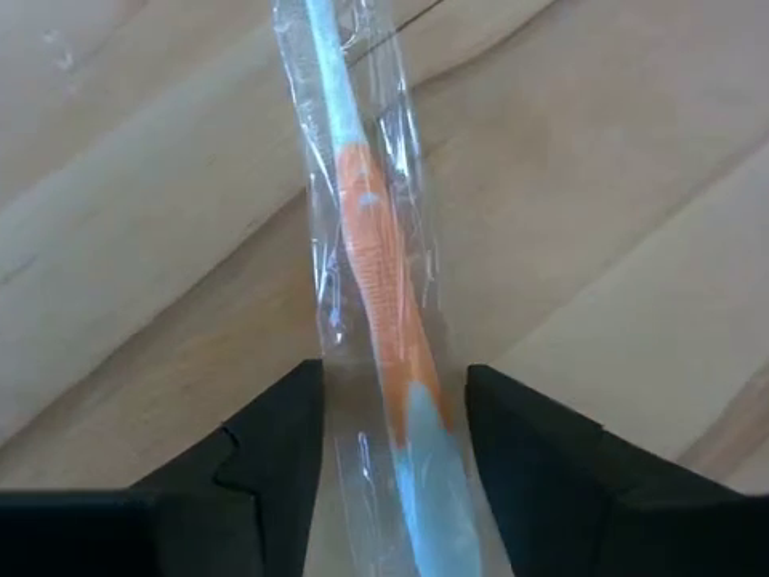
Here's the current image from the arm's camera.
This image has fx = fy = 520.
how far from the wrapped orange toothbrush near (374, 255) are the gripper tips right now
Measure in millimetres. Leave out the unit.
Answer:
28
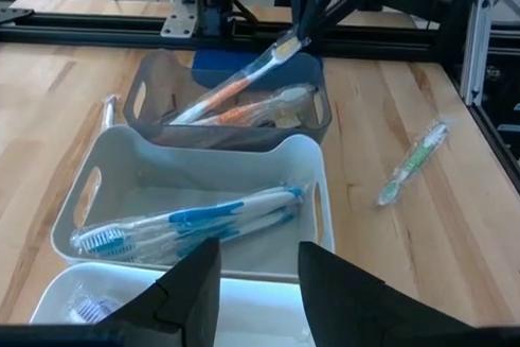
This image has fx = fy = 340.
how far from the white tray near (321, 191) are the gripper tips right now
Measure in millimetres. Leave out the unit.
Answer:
171
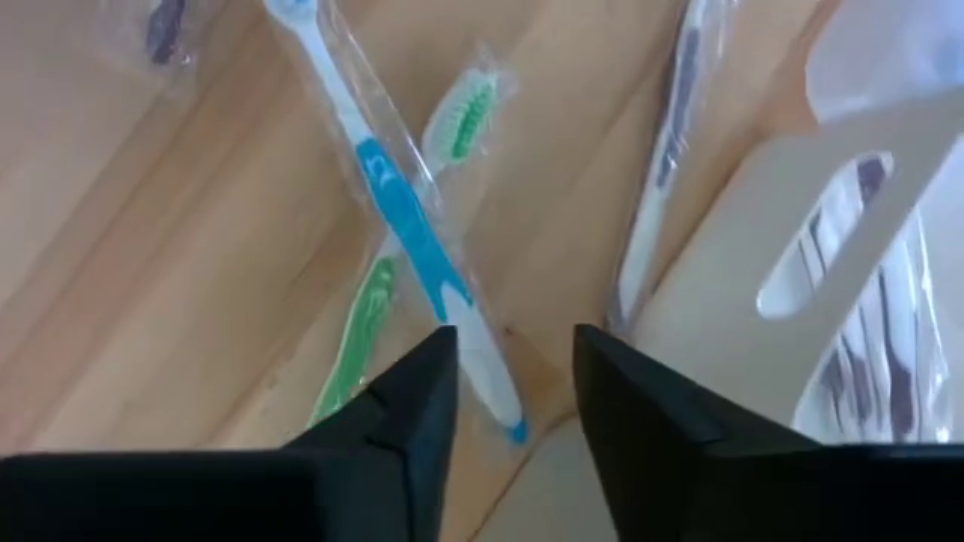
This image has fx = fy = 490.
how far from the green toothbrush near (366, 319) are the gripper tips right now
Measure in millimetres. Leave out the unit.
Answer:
69
